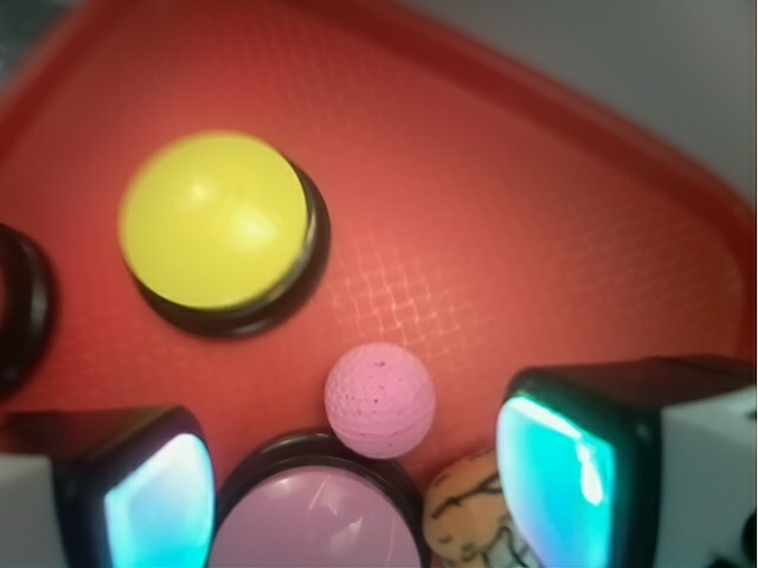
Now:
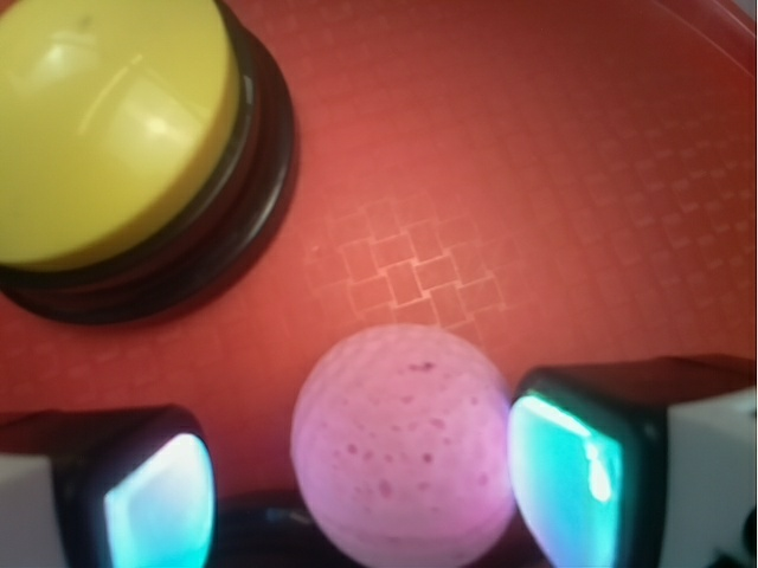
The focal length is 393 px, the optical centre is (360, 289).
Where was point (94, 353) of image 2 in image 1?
[214, 351]
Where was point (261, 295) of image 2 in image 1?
[309, 321]
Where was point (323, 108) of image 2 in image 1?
[345, 215]
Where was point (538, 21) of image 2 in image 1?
[473, 160]
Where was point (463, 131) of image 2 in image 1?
[423, 231]
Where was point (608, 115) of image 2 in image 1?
[509, 221]
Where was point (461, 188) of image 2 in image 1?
[420, 265]
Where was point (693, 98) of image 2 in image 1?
[569, 208]
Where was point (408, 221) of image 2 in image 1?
[390, 283]
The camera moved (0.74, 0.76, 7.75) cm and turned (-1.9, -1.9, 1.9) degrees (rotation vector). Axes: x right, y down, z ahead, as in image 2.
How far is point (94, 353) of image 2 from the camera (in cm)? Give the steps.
In image 1: (214, 351)
Lens distortion: too large to triangulate
Depth ≈ 8.8 cm
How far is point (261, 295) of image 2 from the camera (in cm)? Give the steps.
In image 1: (309, 321)
Lens distortion: small
With the camera's turn undone = (309, 321) rotated by (1.9, 1.9, -1.9) degrees = (323, 309)
Shift in x = 323 − 261 = 62 px
Pixels from centre = 323 − 360 = -37 px
Depth = (focal length × move right − pixels from centre × move ahead) ÷ shift = (393 × 0.74 − (-37) × 7.75) ÷ 62 = (290.82 − (-286.75)) ÷ 62 = 577.57 ÷ 62 = 9.3 cm
